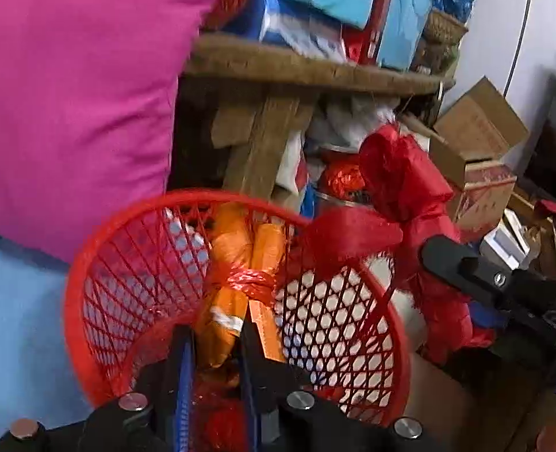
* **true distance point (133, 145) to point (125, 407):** 21.6 cm
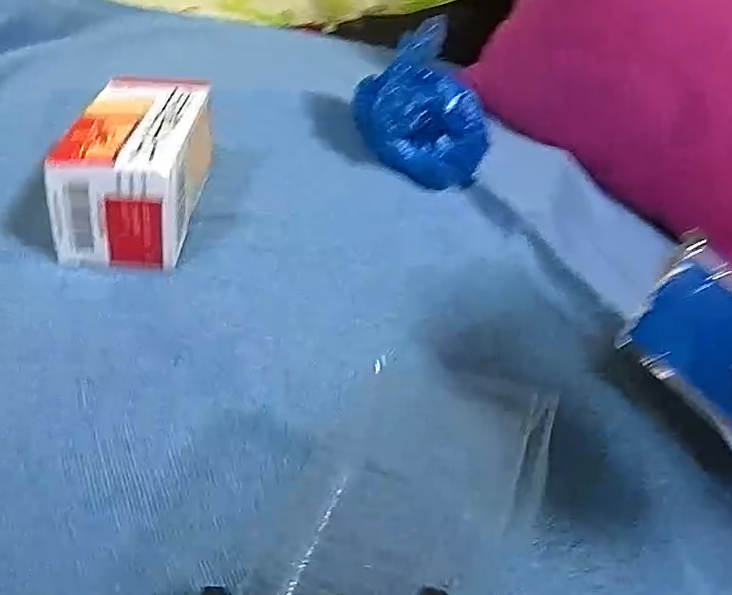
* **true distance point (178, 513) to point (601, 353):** 20.4 cm
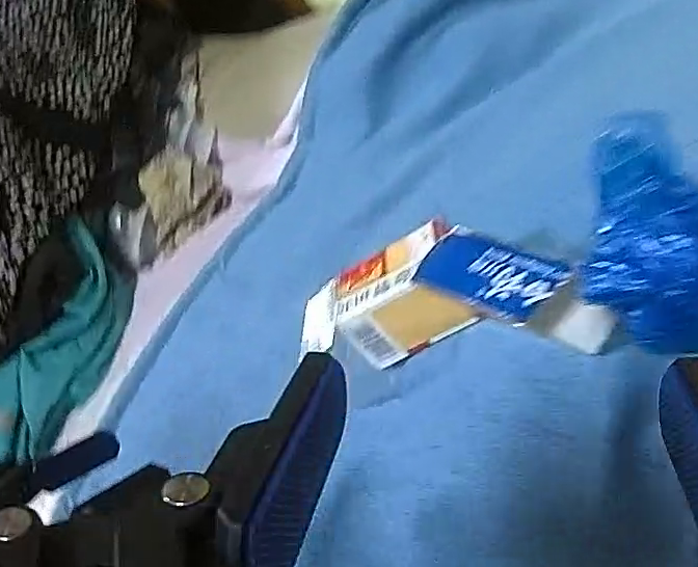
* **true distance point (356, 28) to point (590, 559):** 60.4 cm
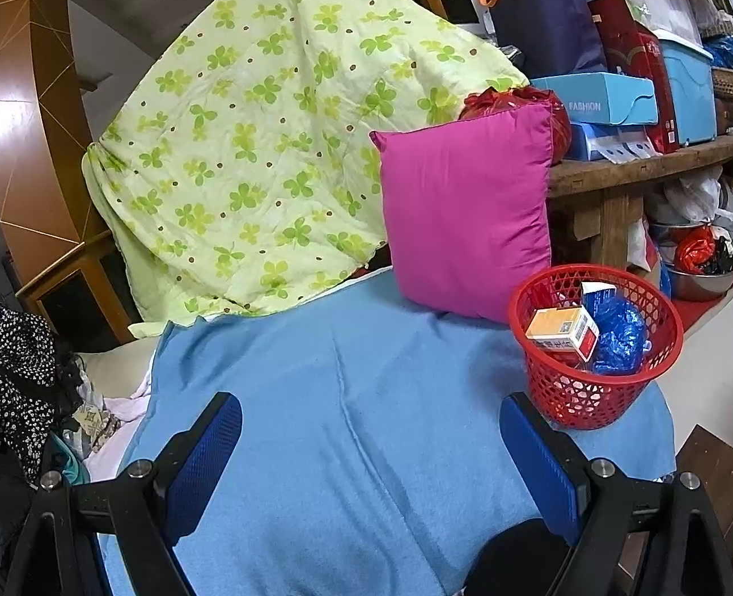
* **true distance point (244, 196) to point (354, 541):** 110.1 cm
